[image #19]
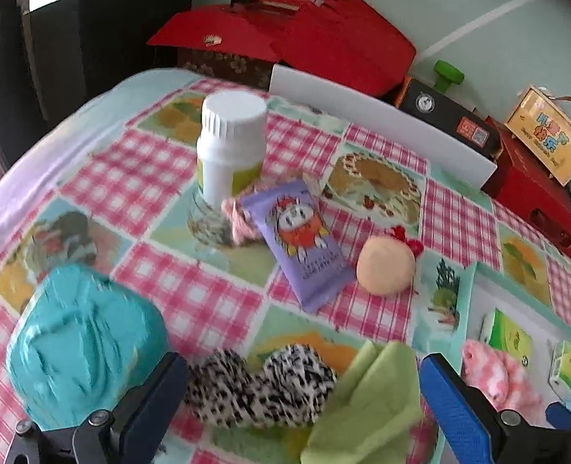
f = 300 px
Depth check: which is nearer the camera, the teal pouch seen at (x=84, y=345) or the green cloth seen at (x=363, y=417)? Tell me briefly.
the teal pouch

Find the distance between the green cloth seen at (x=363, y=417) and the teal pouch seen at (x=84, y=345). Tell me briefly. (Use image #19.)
Estimated: 0.177 metres.

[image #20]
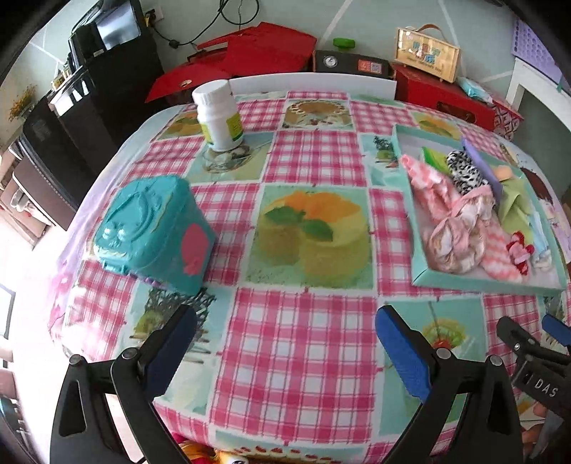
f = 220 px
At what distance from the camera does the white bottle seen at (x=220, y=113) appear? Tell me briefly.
0.237 metres, roughly.

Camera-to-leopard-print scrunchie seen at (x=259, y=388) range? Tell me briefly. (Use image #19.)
Maybe 0.148 metres.

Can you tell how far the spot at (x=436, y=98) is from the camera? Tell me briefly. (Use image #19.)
Roughly 0.386 metres.

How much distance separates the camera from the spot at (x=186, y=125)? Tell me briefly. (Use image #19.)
0.343 metres or so.

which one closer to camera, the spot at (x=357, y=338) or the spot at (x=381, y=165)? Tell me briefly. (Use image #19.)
The spot at (x=357, y=338), I think.

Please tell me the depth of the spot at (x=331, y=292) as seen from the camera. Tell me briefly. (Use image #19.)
0.235 metres or so.

